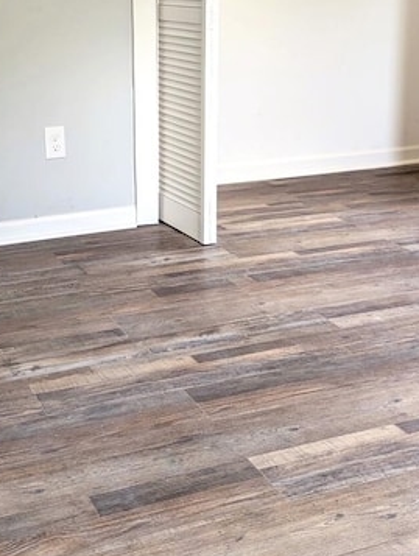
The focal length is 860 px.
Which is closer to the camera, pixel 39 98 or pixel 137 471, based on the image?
pixel 137 471

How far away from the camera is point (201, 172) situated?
3.26 m

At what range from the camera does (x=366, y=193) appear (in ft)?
13.5

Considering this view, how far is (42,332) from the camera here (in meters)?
2.56

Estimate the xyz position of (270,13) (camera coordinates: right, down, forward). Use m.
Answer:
(0.30, -1.31, 4.13)

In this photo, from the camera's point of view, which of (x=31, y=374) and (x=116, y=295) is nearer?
(x=31, y=374)

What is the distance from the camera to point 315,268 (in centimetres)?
312

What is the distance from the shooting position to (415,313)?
2742 millimetres

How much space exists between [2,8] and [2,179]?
25.9 inches

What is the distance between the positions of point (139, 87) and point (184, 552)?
214cm

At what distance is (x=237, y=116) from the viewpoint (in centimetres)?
423

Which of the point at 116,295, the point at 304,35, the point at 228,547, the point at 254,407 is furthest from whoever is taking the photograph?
the point at 304,35

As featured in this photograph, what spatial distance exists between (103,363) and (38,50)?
1390 mm

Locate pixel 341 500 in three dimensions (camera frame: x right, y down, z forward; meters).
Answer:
(0.26, 0.44, 1.83)

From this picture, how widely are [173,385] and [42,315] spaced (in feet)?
2.03

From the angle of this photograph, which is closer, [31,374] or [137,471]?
[137,471]

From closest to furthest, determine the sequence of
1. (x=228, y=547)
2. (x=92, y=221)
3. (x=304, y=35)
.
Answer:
(x=228, y=547) < (x=92, y=221) < (x=304, y=35)

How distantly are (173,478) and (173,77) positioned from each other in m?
1.88

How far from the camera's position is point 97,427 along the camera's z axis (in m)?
2.07

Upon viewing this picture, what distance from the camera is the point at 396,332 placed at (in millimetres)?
2606

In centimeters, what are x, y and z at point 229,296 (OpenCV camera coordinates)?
(6, 5, 285)

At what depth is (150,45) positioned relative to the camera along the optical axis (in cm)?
332

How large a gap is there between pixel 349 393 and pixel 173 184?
1.49 m
